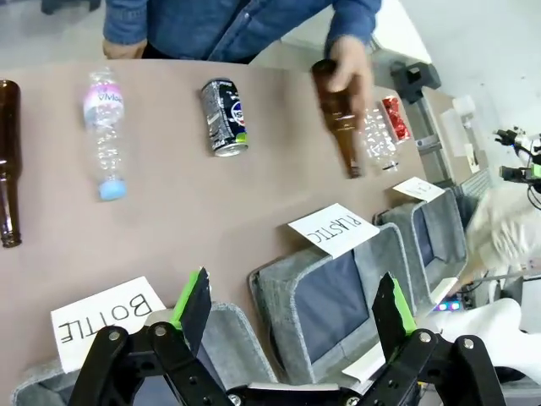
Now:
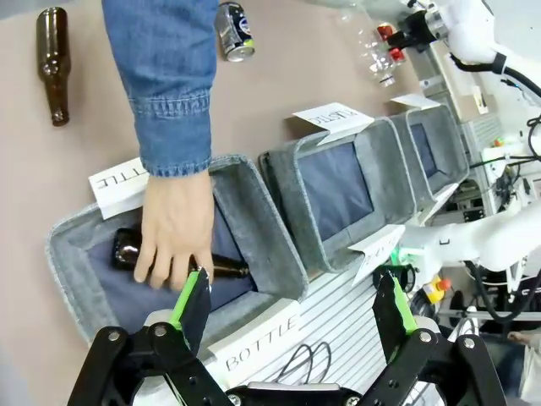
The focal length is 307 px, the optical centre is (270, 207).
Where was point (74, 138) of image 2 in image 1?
[31, 260]
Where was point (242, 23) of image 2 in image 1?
[234, 109]
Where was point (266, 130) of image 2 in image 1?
[257, 244]
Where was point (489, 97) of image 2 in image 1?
[481, 153]
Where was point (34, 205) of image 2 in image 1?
out of view
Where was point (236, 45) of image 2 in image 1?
[226, 141]
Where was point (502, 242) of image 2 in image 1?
[498, 337]
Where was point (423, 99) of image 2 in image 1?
[426, 185]
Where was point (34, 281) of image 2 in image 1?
out of view
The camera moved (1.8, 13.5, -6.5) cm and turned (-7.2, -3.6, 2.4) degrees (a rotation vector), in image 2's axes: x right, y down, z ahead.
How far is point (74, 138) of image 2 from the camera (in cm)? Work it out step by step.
In image 1: (31, 260)
Lens distortion: too large to triangulate
Depth by eye ≈ 36.6 cm
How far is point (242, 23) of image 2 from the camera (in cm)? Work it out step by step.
In image 1: (234, 109)
Lens distortion: too large to triangulate
Depth by eye ≈ 48.5 cm
